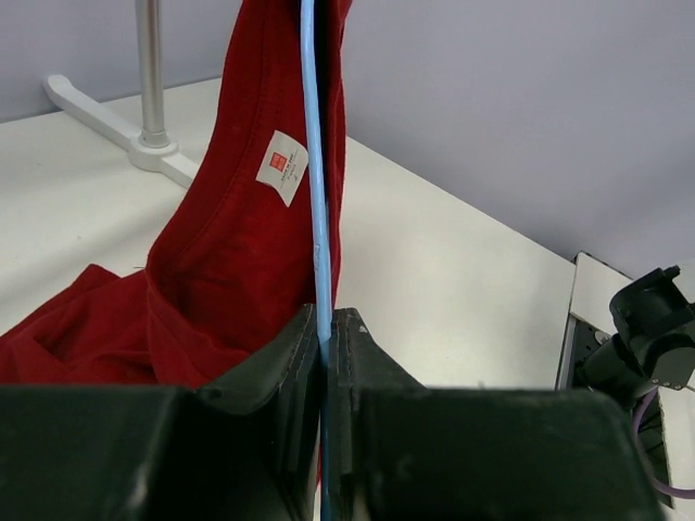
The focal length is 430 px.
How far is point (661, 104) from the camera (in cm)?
56.5
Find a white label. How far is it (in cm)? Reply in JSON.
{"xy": [286, 160], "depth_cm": 17.9}
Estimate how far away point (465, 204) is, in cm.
71.2
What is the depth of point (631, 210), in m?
0.641
